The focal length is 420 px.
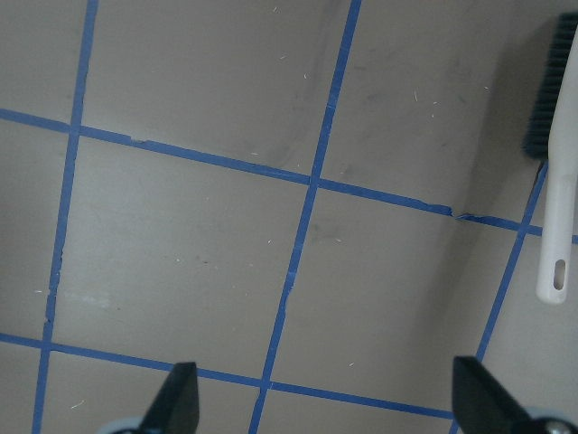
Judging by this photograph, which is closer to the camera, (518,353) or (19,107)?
(19,107)

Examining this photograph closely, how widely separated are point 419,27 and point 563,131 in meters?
0.167

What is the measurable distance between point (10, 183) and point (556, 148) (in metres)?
0.533

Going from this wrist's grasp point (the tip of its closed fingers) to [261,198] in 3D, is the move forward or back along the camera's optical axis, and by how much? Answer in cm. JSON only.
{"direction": "forward", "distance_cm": 27.7}

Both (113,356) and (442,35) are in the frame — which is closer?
(442,35)

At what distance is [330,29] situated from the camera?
0.407m

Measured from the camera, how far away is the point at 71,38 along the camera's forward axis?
1.301 feet

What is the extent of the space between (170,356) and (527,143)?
0.450 meters

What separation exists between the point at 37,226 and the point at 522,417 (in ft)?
1.504

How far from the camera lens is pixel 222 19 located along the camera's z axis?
15.74 inches

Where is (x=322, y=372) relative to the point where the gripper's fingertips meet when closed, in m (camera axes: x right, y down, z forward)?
(0.026, 0.120, 0.323)

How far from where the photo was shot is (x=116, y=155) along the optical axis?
421mm

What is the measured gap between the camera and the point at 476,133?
435mm

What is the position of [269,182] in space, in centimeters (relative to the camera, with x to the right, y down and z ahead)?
(-2.1, -3.8, 43.5)

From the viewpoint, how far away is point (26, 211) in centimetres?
42.9

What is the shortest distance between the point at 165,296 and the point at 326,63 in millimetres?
295

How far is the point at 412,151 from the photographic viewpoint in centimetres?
43.5

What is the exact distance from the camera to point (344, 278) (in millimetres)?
461

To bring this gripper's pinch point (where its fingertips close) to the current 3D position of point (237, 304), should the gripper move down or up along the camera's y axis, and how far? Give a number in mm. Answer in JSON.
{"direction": "down", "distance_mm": 36}

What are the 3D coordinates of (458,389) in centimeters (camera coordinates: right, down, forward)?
(5.7, 5.7, 14.1)

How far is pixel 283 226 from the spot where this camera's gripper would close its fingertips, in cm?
29.0

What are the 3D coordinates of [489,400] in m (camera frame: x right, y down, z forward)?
(0.057, 0.052, 0.118)

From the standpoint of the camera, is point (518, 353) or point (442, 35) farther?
point (518, 353)

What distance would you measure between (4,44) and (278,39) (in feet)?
0.855

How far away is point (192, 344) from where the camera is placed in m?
0.468
